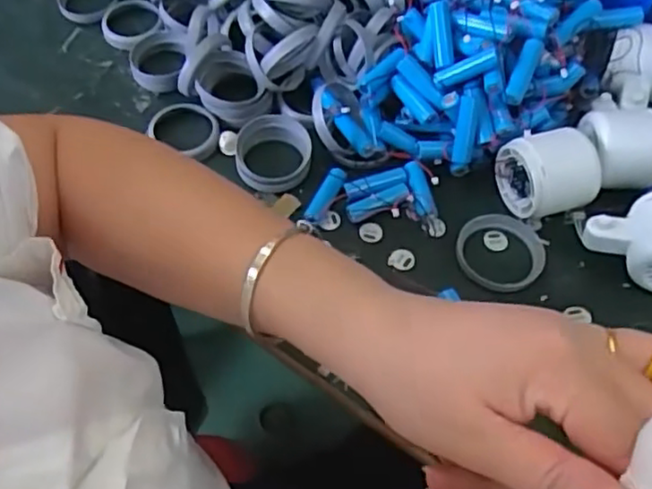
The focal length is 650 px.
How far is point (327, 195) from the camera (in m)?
0.477
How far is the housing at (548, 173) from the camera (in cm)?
46.1
